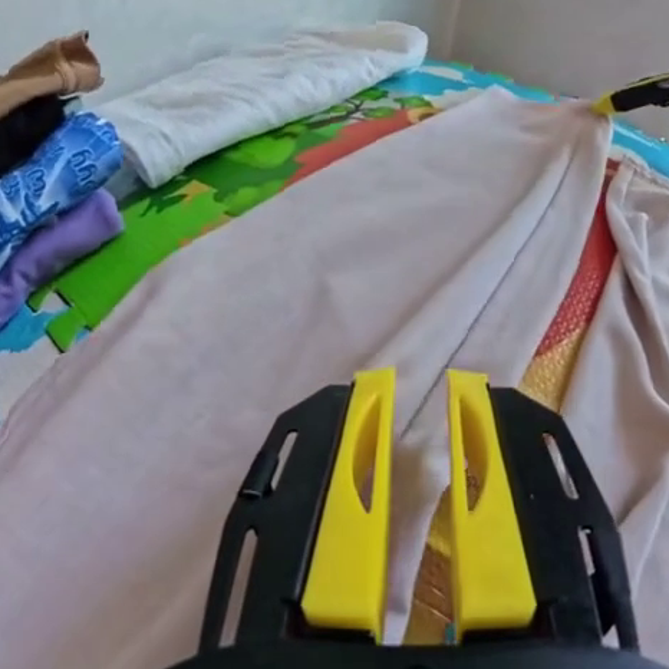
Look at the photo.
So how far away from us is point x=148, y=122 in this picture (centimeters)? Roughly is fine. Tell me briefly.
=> Roughly 42 cm.
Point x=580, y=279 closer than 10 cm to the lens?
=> No.
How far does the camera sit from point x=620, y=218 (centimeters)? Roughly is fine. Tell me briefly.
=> Close to 33 cm.
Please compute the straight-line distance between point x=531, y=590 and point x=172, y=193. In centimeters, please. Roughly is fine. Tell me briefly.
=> That's roughly 46 cm.
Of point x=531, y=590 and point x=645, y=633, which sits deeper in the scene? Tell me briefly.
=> point x=645, y=633
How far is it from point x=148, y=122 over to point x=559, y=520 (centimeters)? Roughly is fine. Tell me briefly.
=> That's roughly 52 cm.
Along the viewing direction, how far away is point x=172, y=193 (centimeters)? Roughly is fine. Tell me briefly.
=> Roughly 41 cm from the viewpoint.
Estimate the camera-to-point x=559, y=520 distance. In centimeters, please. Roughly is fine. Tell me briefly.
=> Looks like 6 cm.
